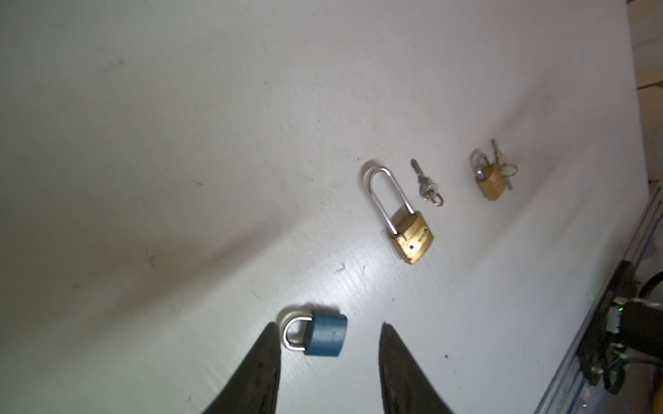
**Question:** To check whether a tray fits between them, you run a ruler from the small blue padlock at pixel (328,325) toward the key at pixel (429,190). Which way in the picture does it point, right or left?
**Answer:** right

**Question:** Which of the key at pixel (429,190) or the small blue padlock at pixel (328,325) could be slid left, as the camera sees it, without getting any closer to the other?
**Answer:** the small blue padlock

